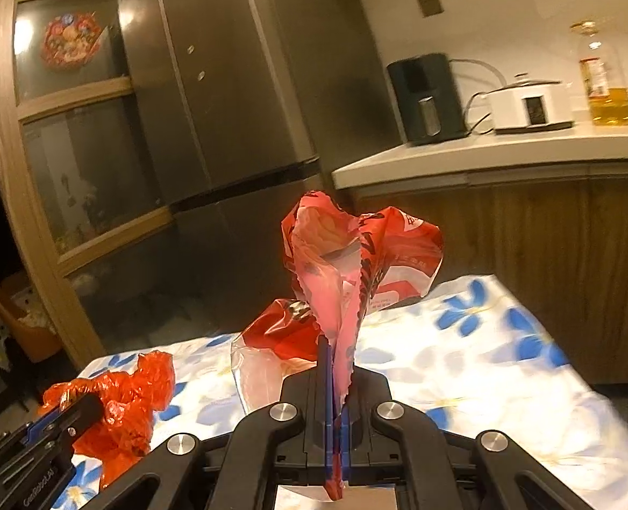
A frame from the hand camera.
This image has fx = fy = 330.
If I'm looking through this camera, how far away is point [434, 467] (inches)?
Approximately 2.3 in
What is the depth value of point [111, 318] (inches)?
Approximately 43.4 in
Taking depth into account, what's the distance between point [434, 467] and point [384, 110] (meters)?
Approximately 1.272 m
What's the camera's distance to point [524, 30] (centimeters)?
Approximately 81.3 cm
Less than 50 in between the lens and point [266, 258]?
Yes
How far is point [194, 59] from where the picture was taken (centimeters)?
Approximately 82.6 cm
